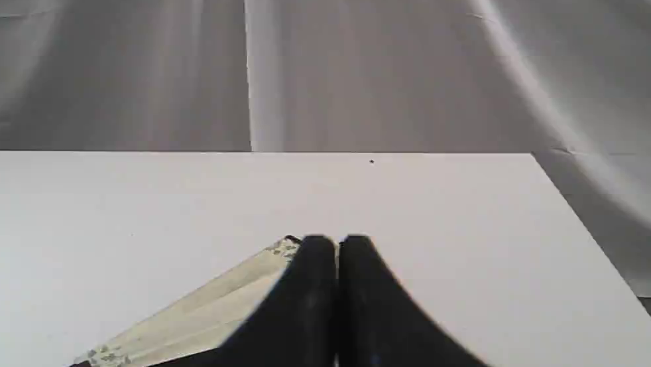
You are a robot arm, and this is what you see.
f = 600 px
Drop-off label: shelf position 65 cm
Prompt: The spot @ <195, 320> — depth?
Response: Somewhere near 43.7 cm.

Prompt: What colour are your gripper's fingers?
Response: Black

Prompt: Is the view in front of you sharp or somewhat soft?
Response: Somewhat soft

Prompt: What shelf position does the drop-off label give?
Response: The label gives a shelf position of 65 cm.

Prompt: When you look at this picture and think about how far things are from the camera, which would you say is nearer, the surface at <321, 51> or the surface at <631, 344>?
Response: That would be the surface at <631, 344>.

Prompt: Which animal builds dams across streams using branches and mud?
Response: The beaver

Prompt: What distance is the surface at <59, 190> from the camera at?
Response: 62.2 cm or so.

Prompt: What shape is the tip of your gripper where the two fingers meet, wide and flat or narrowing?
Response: Narrowing towards the tip

